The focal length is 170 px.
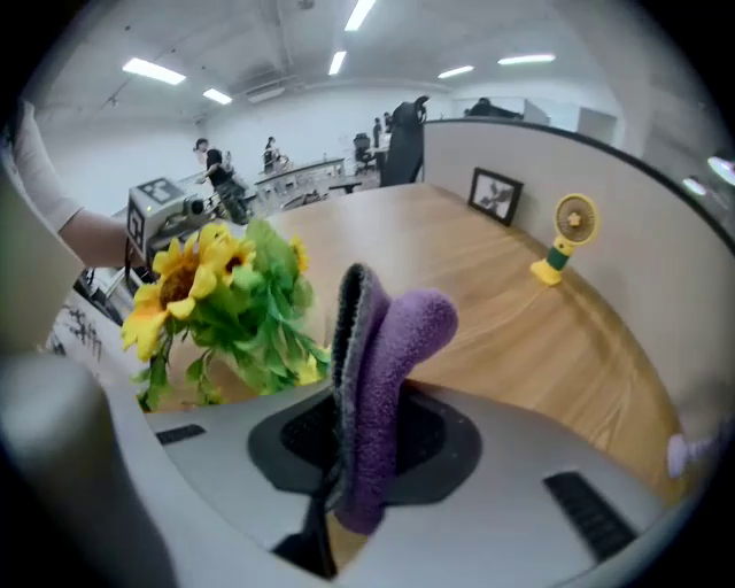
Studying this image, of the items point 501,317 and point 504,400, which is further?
point 501,317

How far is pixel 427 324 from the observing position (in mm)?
76

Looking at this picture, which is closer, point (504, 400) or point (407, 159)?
point (504, 400)

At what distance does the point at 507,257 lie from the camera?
0.271m

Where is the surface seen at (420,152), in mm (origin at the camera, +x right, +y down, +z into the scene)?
(254, -652, 672)

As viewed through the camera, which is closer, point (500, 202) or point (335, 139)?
point (500, 202)

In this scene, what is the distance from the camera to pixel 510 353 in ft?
0.527

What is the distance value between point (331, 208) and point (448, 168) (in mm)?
427

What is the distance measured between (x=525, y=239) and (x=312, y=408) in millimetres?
484

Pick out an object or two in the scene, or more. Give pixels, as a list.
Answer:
- small yellow fan (566, 236)
- cloth (379, 379)
- leaves (236, 304)

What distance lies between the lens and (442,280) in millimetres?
251

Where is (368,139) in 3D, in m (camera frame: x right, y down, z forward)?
(0.024, -3.938, 3.686)

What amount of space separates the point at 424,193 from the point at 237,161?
5846 mm

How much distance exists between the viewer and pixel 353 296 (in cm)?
7.9

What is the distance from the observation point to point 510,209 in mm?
321

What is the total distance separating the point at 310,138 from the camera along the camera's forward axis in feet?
12.154

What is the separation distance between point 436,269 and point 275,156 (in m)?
4.627

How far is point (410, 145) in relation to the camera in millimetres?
739
